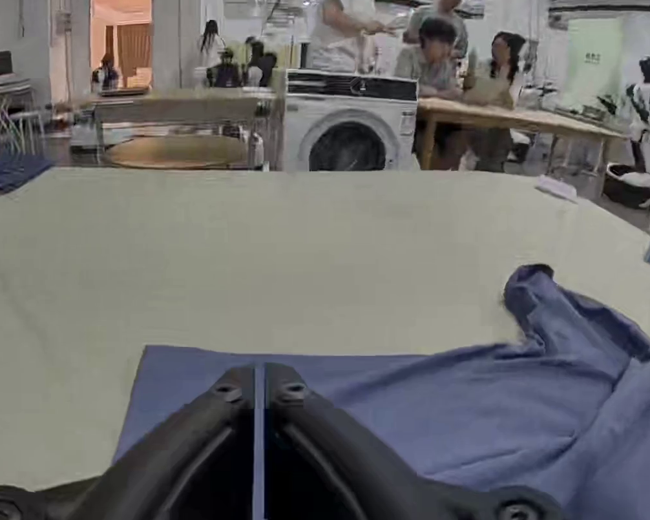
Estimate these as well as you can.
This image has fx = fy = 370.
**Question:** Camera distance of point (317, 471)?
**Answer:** Point (317, 471) appears at a camera distance of 7.8 centimeters.

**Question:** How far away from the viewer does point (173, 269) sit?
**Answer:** Along the camera's viewing axis, point (173, 269) is 49.3 centimeters out.

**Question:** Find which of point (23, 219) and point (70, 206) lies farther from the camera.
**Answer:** Of point (23, 219) and point (70, 206), the camera is farther from point (70, 206).

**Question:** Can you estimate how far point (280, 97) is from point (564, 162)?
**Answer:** The Euclidean distance from point (564, 162) to point (280, 97) measures 427.6 centimeters.

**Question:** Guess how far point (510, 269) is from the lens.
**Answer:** The camera is separated from point (510, 269) by 59.9 centimeters.

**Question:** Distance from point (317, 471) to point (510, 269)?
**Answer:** distance from point (510, 269) to point (317, 471) is roughly 61.2 centimeters

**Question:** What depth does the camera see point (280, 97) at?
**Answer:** The distance between the lens and point (280, 97) is 141.7 centimeters.

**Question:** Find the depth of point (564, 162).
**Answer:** Point (564, 162) appears at a camera distance of 408.0 centimeters.

